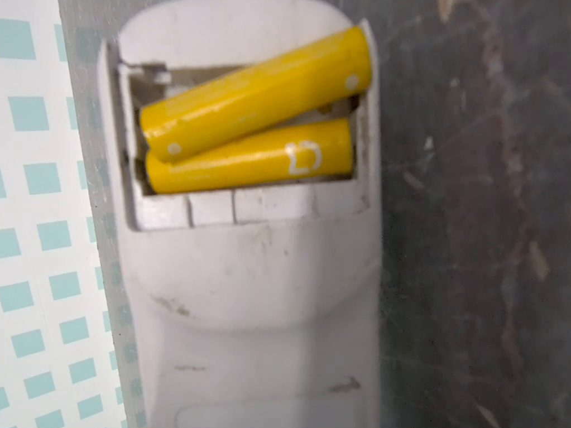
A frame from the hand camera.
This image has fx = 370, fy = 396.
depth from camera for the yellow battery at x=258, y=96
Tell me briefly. That's 3 inches.
